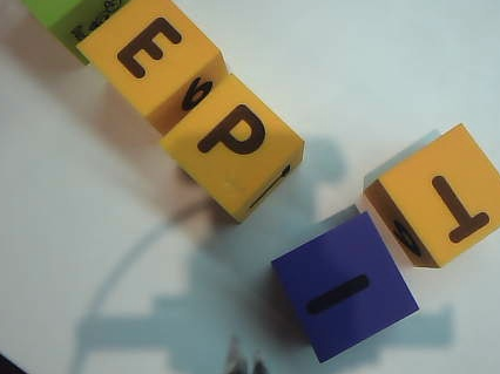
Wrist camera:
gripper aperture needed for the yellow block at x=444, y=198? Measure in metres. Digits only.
0.059
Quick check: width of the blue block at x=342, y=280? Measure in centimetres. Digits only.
4.9
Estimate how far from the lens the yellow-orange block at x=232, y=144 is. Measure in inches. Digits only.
10.0
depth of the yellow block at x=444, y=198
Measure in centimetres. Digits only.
25.1
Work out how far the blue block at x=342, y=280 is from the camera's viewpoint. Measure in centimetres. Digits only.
24.4
